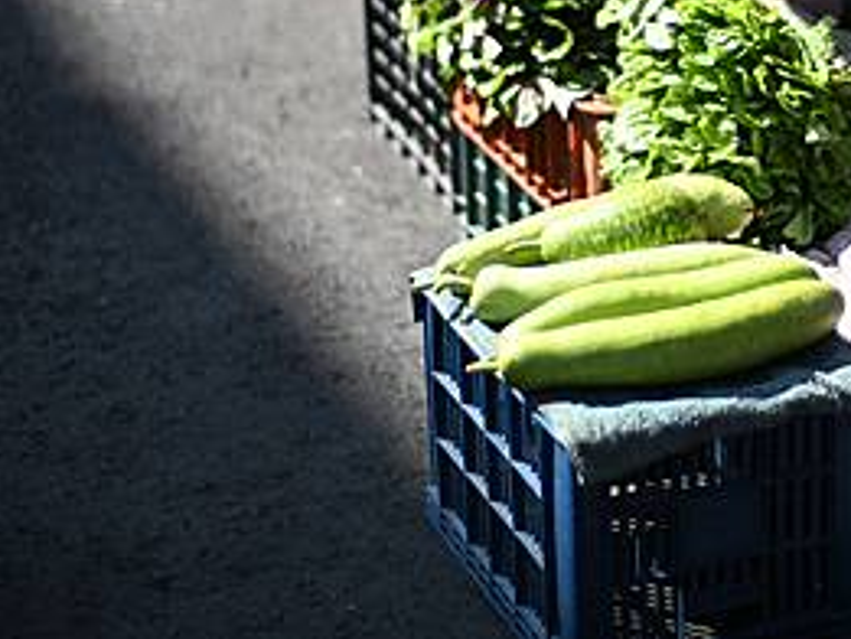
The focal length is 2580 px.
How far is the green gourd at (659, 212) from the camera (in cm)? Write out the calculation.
Edges: (539, 236), (754, 208)
Actual size ≈ 34.7 cm
Apparent size = √((754 - 539)² + (236 - 208)²) = 217 px
Depth = focal length × actual size / apparent size = 2580 × 34.7 / 217 = 412.6 cm
